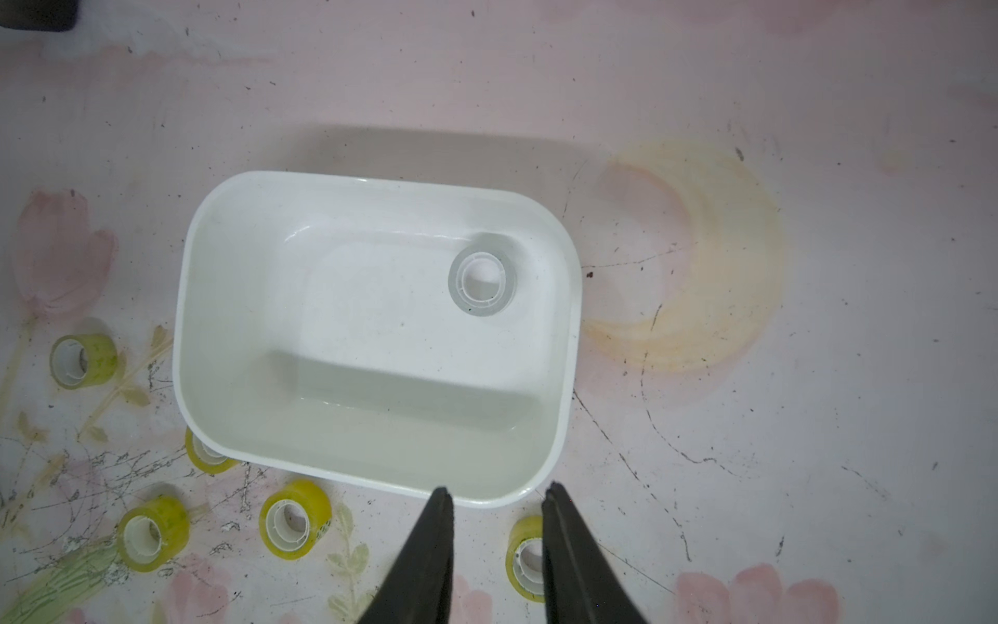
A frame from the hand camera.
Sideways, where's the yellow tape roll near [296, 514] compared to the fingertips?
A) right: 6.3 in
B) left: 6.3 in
B) left: 6.3 in
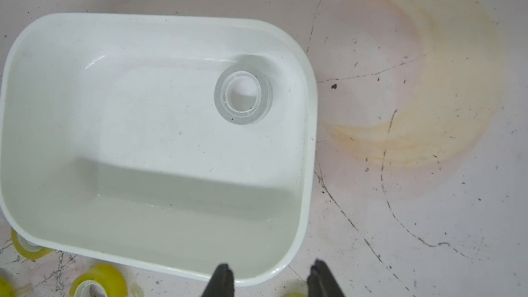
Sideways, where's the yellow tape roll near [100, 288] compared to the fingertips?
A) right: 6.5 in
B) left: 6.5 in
B) left: 6.5 in
